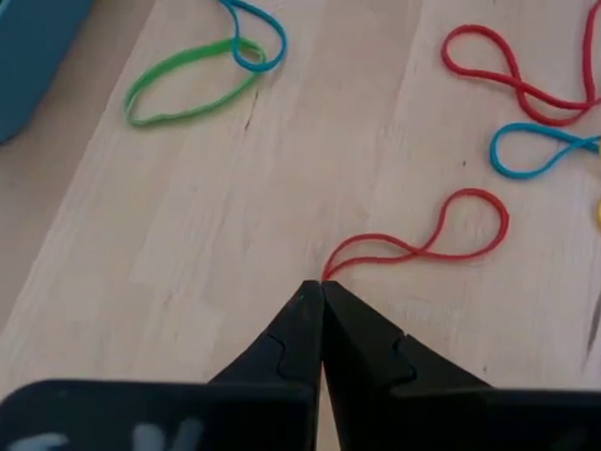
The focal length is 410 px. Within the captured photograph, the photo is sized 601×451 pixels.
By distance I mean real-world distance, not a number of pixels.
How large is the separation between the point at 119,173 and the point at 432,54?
6.46 inches

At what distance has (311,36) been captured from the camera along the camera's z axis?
210mm

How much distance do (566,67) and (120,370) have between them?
0.810 feet

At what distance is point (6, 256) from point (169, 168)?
0.281 ft

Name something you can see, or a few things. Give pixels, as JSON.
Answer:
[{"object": "red band", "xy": [455, 232]}]

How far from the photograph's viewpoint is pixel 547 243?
0.583 ft

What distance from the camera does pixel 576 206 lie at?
0.599ft

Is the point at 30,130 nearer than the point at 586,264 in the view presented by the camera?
No

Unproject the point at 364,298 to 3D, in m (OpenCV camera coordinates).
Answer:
(0.027, 0.031, 0.171)

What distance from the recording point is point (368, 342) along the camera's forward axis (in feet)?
0.233

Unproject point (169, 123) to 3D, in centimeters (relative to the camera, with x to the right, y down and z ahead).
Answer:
(-6.5, -5.0, 19.6)

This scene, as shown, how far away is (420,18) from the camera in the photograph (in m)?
0.212

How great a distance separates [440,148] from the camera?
0.191m

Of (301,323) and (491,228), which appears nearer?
(301,323)

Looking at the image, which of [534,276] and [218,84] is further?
[218,84]

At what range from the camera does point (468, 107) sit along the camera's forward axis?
0.197 metres

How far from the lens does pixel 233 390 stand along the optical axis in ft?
0.112

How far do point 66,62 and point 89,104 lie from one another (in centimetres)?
3.1
